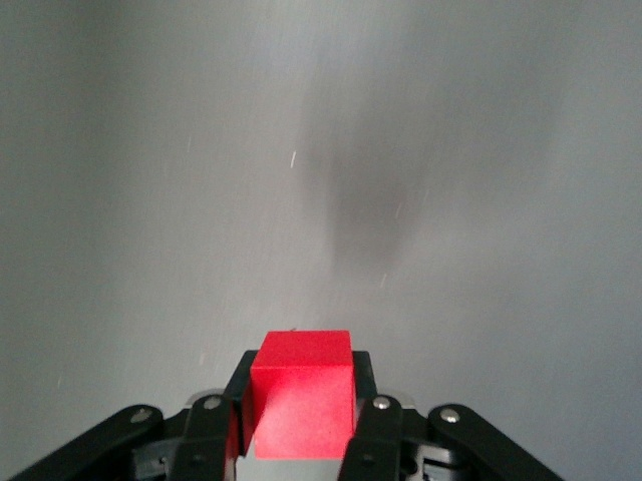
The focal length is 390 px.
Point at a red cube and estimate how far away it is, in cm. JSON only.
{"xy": [302, 373], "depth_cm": 12.8}
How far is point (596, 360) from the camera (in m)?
0.236
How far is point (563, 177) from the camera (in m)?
0.218
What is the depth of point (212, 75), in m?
0.219
